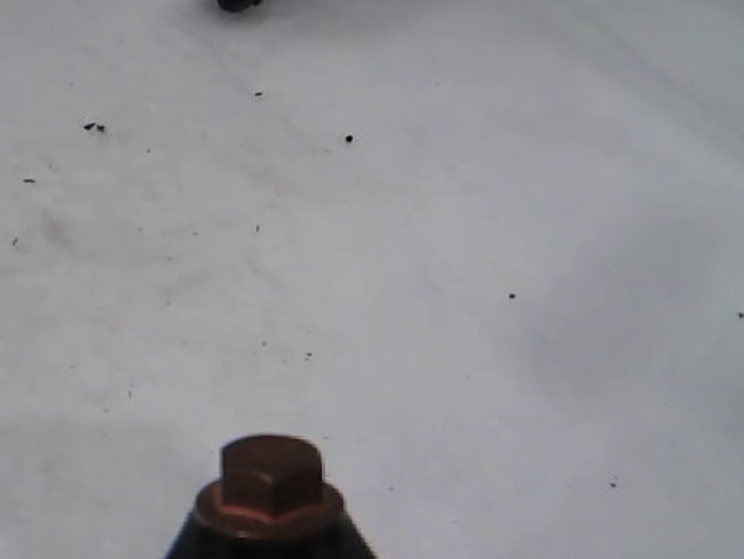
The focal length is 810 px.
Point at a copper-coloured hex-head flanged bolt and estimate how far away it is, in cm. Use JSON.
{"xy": [271, 495], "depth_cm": 10.0}
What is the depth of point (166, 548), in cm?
24.3
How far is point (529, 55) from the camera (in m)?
0.385
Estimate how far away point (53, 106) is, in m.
0.343
